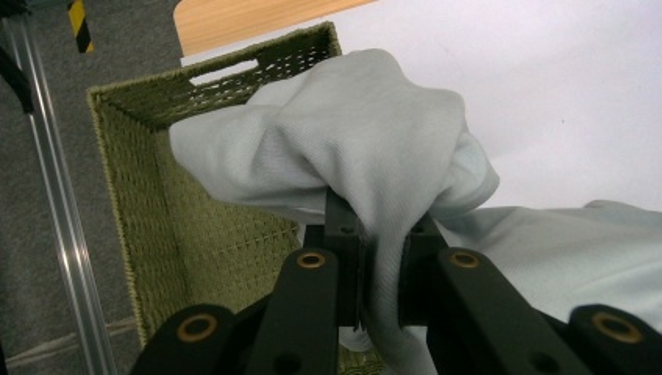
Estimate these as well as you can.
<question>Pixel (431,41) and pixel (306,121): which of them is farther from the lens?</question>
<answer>Pixel (431,41) is deeper.</answer>
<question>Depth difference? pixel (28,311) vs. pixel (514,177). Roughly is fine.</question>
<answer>Around 26 inches, I think.</answer>
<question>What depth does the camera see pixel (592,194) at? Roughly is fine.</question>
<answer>17 inches.</answer>
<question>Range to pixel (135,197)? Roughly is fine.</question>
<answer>14 inches.</answer>
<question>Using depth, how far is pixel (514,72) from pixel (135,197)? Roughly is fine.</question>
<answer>Best guess: 20 inches.</answer>
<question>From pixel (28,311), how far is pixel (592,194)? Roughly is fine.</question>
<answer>About 60 inches apart.</answer>
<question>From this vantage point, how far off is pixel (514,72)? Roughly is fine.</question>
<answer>Its depth is about 18 inches.</answer>
